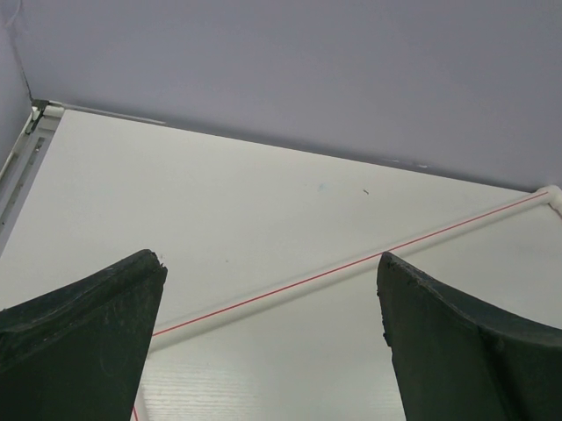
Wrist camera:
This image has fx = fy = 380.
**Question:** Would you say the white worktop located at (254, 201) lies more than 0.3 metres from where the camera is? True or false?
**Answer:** true

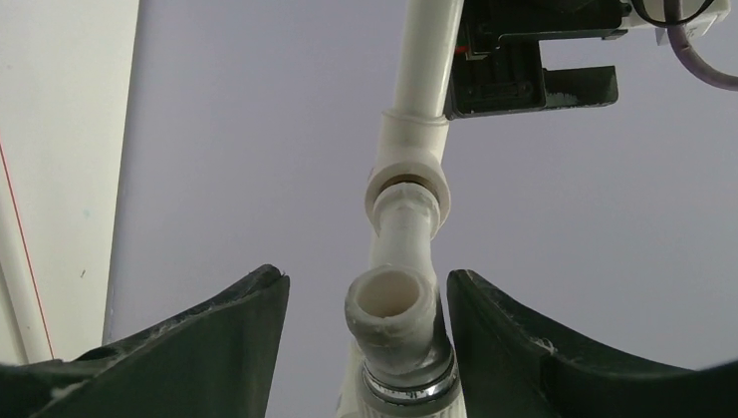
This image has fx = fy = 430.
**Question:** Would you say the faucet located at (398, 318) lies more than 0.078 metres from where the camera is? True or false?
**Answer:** true

